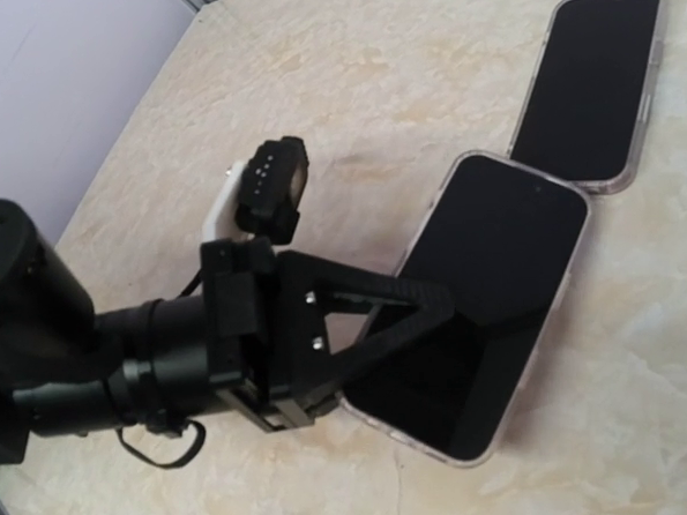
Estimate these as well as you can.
Operator: Would you say point x=443, y=53 lies more than 0.2 meters from where the camera is?
Robot: Yes
Operator: Quick one: depth of point x=335, y=278 in meters?
Robot: Approximately 0.261 meters.
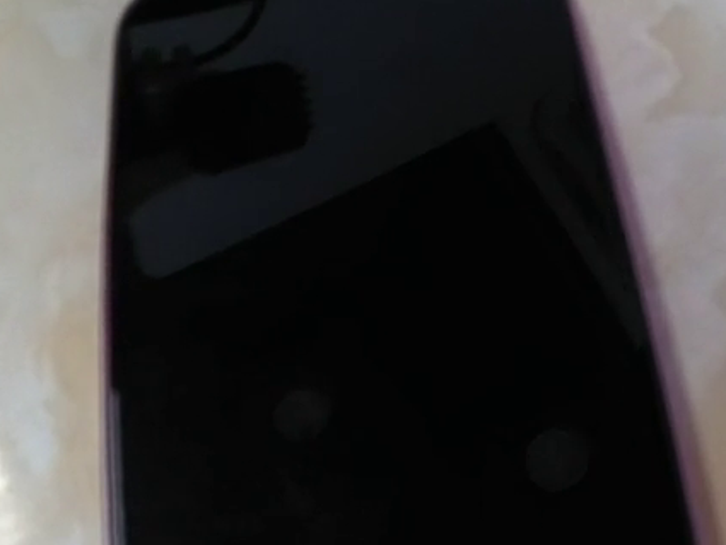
Operator: Would you say point x=52, y=86 lies more than 0.3 meters from where the camera is?
Robot: No
Operator: Quick one: depth of point x=608, y=41 in meters?
Robot: Approximately 0.136 meters.
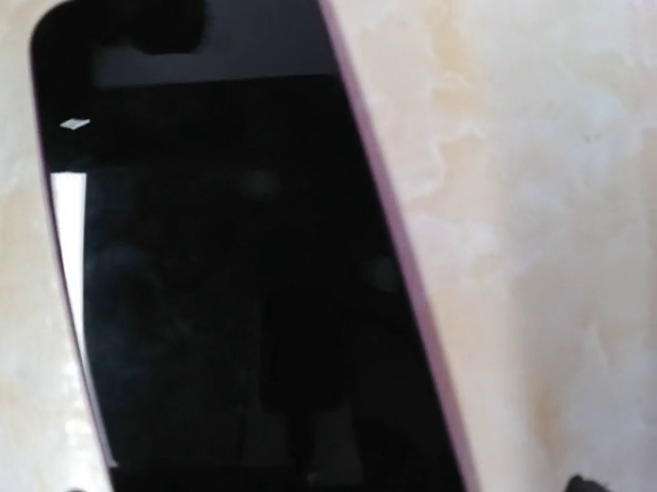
Operator: Would you say point x=419, y=207 lies more than 0.05 meters from where the camera is?
Robot: Yes
Operator: Quick one: depth of point x=590, y=322 in meters?
Robot: Approximately 0.116 meters.
